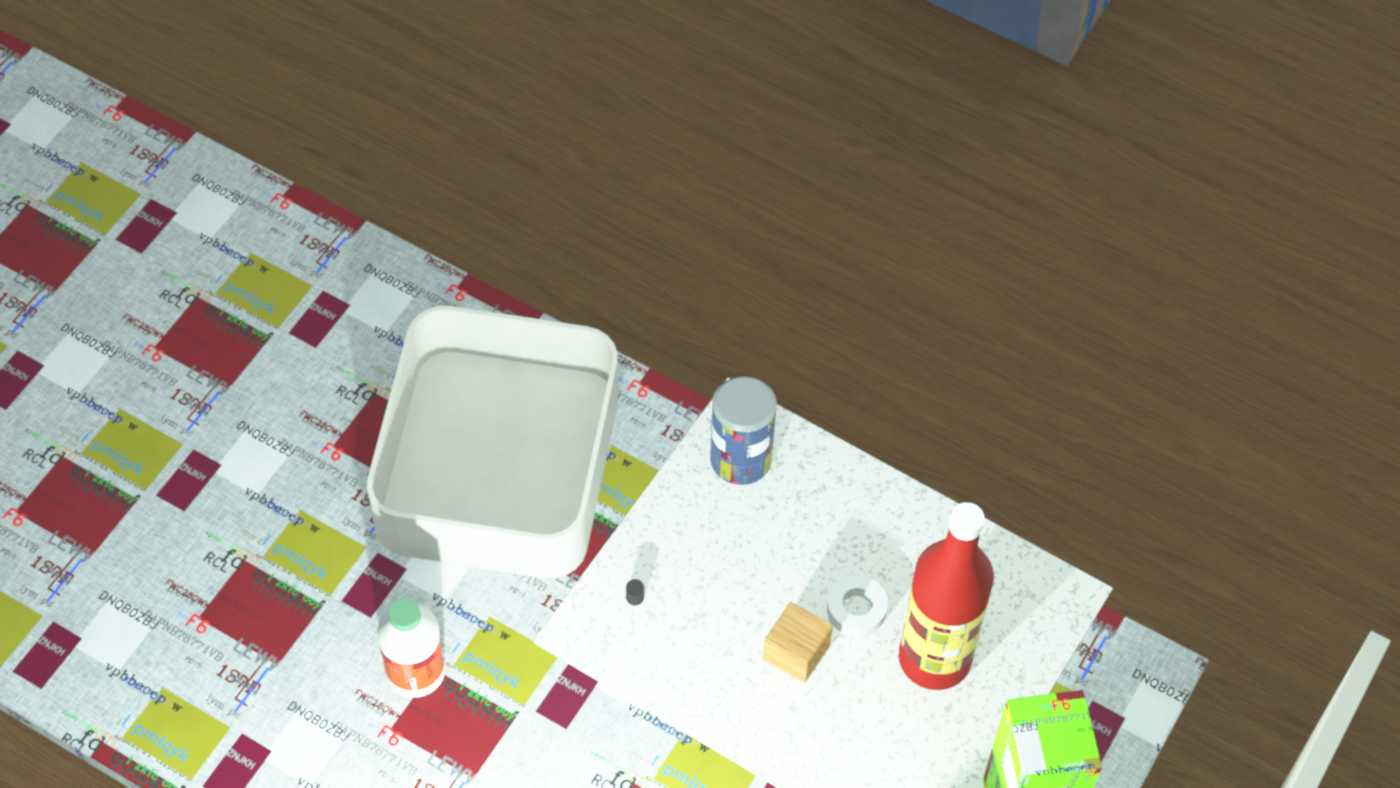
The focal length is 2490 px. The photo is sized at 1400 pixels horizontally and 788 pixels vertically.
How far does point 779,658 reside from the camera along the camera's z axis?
2513 mm

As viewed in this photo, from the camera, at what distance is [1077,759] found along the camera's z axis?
89.64 inches

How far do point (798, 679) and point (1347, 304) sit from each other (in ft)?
5.37

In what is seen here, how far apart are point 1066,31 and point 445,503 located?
175.3 centimetres

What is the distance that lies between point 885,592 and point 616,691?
29.9 centimetres

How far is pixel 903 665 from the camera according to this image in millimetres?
2527

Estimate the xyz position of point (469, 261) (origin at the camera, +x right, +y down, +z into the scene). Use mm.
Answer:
(-355, -204, 3840)

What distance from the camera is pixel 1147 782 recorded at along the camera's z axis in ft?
11.21

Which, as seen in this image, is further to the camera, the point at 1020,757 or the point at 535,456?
the point at 535,456

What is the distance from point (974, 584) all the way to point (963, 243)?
1.58 metres

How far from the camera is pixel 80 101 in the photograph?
289.2cm

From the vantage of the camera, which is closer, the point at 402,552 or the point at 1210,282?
the point at 402,552

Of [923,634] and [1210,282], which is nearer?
[923,634]

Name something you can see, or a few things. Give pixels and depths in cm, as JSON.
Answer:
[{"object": "cap", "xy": [635, 592], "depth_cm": 255.1}, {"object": "bin", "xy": [495, 442], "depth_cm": 266.4}]

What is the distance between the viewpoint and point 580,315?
379.3cm

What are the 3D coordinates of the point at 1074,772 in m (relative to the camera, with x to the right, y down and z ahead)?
(0.342, 0.345, 2.274)

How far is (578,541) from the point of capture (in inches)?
100.39

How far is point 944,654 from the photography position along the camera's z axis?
245.3 centimetres
